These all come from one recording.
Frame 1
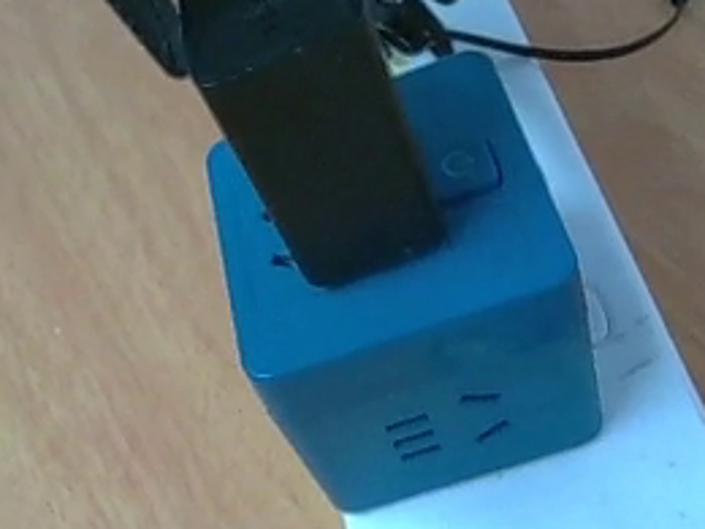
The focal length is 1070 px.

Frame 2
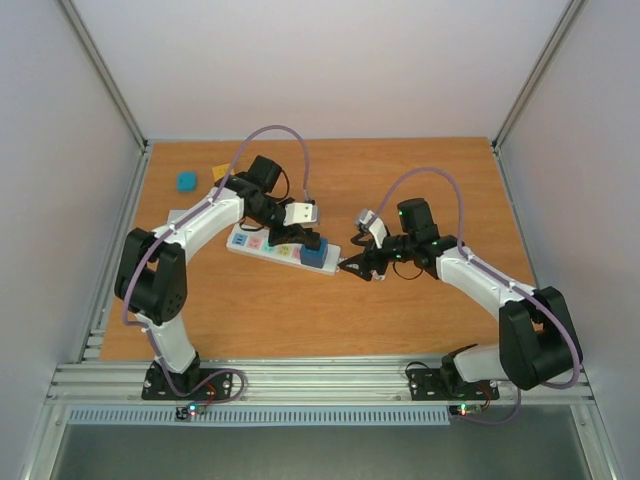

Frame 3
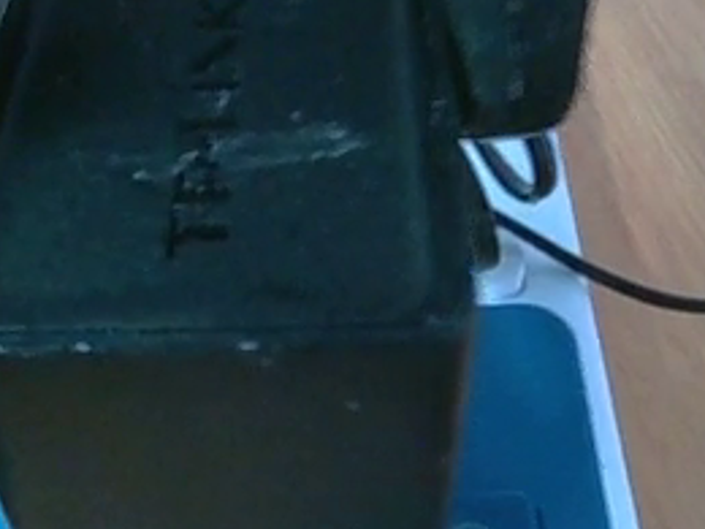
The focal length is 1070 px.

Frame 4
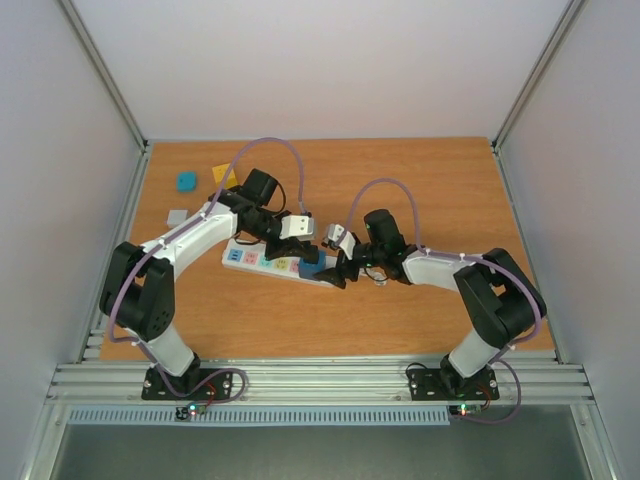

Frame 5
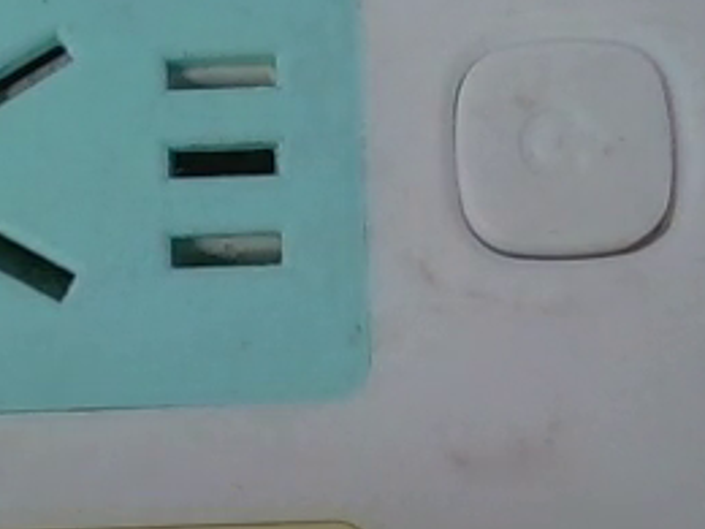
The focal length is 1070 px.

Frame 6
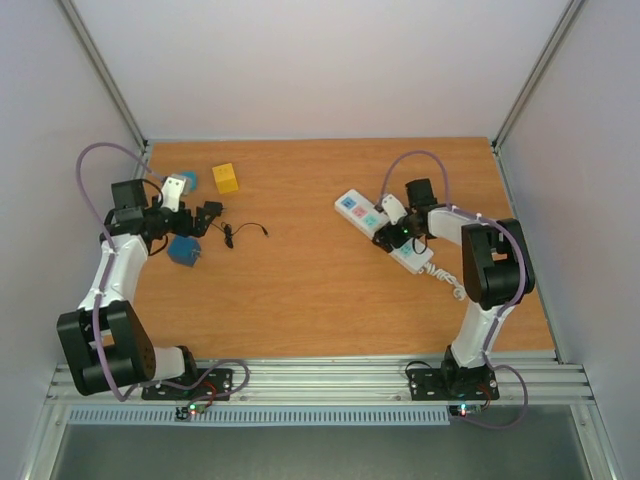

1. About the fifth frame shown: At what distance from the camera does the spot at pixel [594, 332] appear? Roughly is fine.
I'd say 3 inches.
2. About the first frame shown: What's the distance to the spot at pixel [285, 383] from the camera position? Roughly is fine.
Roughly 7 inches from the viewpoint.
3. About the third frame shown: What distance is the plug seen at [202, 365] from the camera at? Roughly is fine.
2 inches or so.
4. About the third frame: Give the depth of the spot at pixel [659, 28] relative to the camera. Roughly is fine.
Maybe 11 inches.
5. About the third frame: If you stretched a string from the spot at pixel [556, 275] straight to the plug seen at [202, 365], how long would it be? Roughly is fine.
It's about 7 inches.
